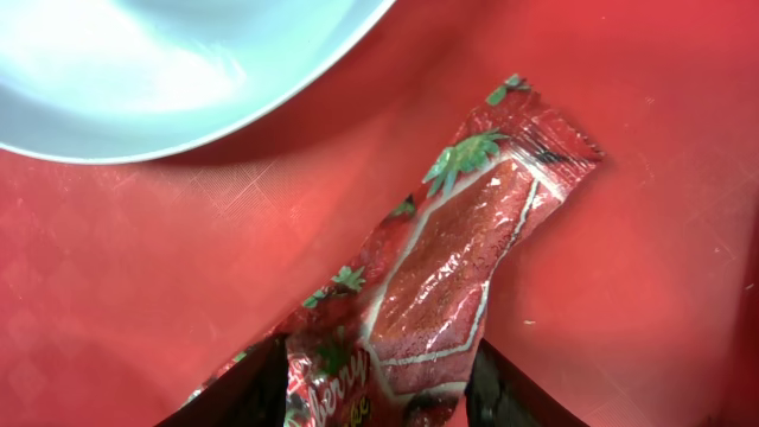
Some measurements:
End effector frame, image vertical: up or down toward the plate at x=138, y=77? Up from the camera's view.
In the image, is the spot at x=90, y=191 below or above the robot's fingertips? The spot at x=90, y=191 appears above the robot's fingertips in the image.
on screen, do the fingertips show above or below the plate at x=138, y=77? The fingertips appear below the plate at x=138, y=77 in the picture.
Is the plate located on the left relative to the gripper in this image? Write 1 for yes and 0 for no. 1
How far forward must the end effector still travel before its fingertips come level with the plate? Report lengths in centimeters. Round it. That'd be 4 cm.
